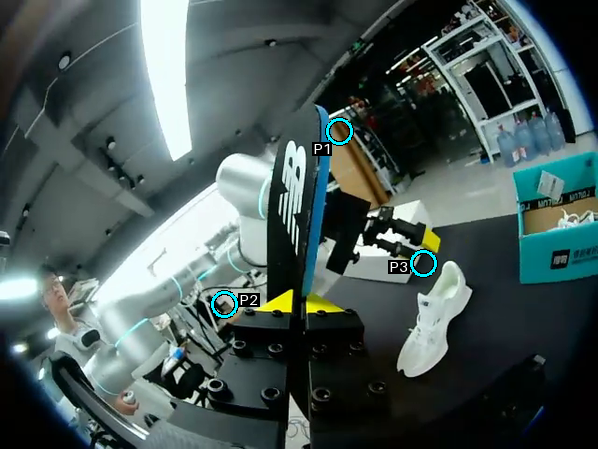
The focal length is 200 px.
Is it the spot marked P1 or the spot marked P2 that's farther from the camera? the spot marked P2
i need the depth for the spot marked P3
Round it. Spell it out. two feet
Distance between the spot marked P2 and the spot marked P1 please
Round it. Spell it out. fourteen feet
